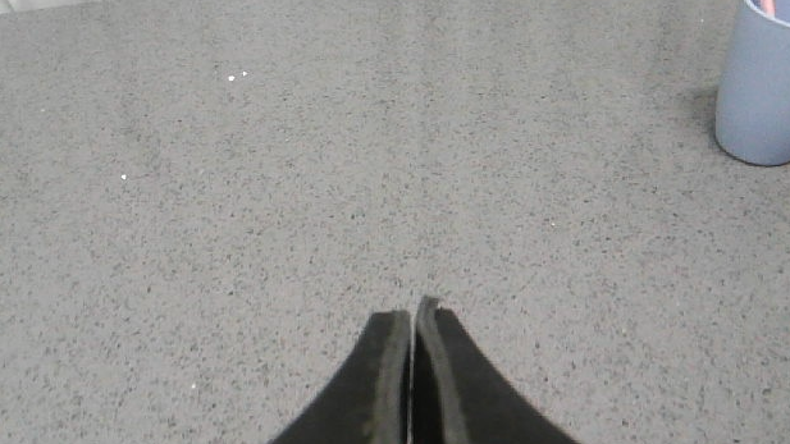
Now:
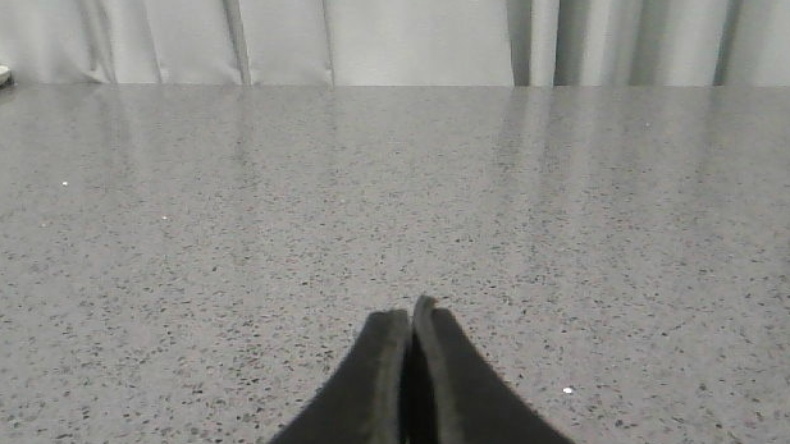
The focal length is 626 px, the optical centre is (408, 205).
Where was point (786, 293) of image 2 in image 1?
[605, 235]
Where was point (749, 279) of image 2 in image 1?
[580, 223]
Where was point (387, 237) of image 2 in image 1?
[292, 222]
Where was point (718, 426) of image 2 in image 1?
[545, 381]
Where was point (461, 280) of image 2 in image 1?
[360, 266]
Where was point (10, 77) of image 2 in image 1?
out of view
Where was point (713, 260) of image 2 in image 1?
[555, 206]
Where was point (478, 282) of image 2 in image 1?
[373, 265]
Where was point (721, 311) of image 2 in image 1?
[556, 265]
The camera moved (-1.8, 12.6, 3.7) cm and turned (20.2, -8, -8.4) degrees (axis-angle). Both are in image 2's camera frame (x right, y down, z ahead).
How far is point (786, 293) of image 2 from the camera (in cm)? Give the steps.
In image 1: (605, 235)
Lens distortion: small
With the camera's turn undone = (605, 235) rotated by (-20.2, 8, 8.4) degrees = (706, 521)
Disparity in y = 521 - 293 = 228 px
Pixels from centre = 521 - 205 = 316 px
Depth = (focal length · move down - pixels from centre · move ahead) / disparity = (626 · 12.6 - 316 · 3.7) / 228 = (7887.6 - 1169.2) / 228 = 6718.4 / 228 = 29.5 cm
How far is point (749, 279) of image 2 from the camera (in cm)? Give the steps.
In image 1: (580, 223)
Lens distortion: small
With the camera's turn undone = (580, 223) rotated by (-20.2, 8, 8.4) degrees = (676, 500)
Disparity in y = 500 - 279 = 221 px
Pixels from centre = 500 - 205 = 295 px
Depth = (focal length · move down - pixels from centre · move ahead) / disparity = (626 · 12.6 - 295 · 3.7) / 221 = (7887.6 - 1091.5) / 221 = 6796.1 / 221 = 30.8 cm
